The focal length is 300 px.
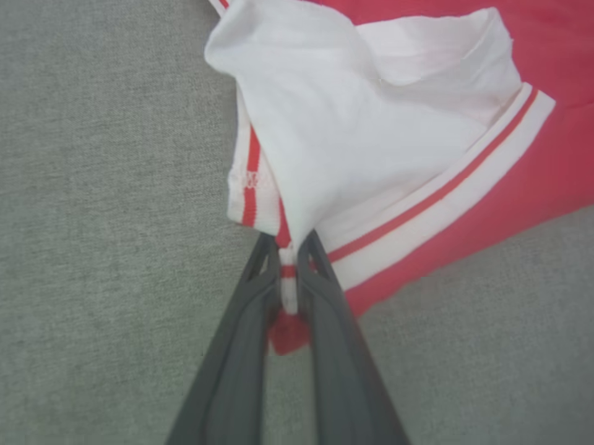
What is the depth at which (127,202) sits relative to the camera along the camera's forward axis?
13.6 centimetres

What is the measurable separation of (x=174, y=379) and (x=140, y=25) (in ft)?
0.594

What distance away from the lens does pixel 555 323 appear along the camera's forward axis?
0.470 feet

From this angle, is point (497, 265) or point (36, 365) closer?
point (36, 365)

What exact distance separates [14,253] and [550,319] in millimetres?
250

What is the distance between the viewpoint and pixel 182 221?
5.36 inches

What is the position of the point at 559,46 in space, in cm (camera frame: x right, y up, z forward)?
(15.4, 10.3, 16.4)

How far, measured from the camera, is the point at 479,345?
139mm

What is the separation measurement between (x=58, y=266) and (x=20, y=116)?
0.262 ft

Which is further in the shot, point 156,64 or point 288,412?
point 156,64

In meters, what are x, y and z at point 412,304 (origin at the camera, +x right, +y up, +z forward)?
(0.053, -0.037, 0.139)

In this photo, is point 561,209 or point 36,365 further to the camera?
point 561,209

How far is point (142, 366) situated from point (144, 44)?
159mm

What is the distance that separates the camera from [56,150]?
140 mm

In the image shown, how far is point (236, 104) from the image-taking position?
0.492 ft

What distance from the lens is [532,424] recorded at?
13.7 cm

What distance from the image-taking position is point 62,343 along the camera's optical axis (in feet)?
0.410

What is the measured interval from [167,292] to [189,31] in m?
0.139

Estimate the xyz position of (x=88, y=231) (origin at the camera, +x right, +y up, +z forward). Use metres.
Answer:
(-0.092, -0.004, 0.133)

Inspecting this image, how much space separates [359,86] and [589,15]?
0.564ft

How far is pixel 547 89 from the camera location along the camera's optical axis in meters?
0.156
